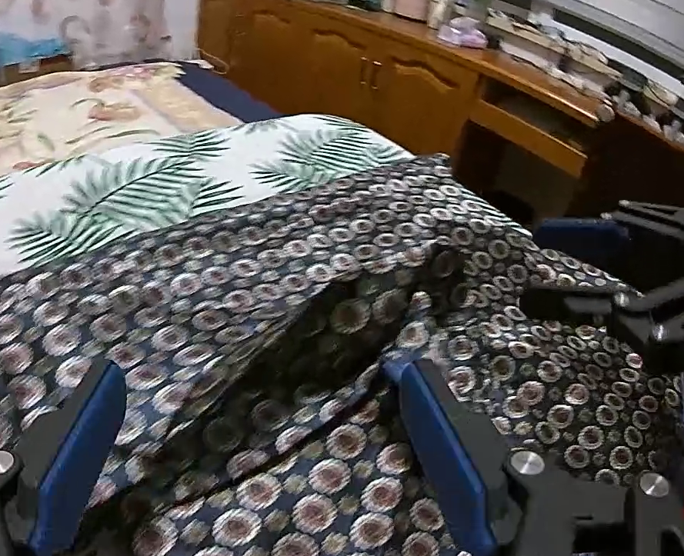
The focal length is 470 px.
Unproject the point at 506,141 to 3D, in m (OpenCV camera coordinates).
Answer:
(0.571, -0.446, 1.502)

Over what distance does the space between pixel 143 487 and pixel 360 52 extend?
1.580 metres

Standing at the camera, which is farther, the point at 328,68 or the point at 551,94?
the point at 328,68

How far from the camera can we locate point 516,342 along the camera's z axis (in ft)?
0.899

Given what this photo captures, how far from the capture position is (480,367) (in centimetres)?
25.7

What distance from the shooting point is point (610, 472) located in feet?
0.704

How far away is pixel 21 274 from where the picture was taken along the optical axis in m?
0.223

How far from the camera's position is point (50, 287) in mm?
222

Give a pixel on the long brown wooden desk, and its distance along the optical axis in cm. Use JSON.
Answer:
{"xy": [428, 71], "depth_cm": 135.9}

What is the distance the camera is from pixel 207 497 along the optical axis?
0.168 metres

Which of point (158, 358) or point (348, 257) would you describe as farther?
point (348, 257)

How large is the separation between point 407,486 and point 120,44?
214.8 centimetres

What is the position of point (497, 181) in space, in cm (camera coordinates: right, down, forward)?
(57.5, -33.8, 165.0)

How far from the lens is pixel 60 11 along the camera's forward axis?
146.1 cm

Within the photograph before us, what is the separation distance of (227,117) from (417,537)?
1089 millimetres

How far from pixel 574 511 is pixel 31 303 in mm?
246

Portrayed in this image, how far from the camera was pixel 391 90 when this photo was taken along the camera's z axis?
1470 millimetres

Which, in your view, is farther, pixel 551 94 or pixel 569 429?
pixel 551 94
